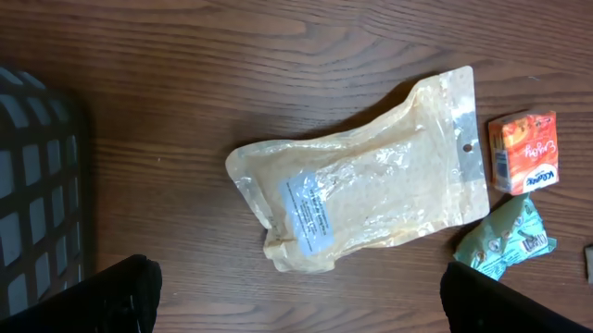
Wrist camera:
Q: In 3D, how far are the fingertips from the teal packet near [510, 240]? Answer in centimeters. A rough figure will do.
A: about 30 cm
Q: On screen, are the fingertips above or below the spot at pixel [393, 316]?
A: above
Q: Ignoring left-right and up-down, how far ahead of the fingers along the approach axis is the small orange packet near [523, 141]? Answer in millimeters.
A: about 193 mm
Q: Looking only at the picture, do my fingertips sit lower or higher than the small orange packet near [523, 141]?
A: lower
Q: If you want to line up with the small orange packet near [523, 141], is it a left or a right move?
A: right
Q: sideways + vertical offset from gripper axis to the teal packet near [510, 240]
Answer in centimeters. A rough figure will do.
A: 21 cm to the right; 13 cm down
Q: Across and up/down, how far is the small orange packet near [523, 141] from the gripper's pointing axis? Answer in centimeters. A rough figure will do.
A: 21 cm to the right; 3 cm down
